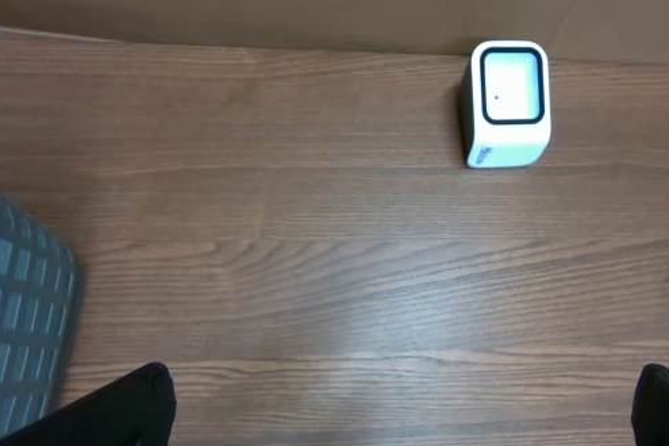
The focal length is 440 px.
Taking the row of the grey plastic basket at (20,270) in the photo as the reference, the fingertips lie below it.
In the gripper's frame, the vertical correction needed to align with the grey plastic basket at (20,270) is 0.097 m down.
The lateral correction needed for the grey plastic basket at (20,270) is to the left.
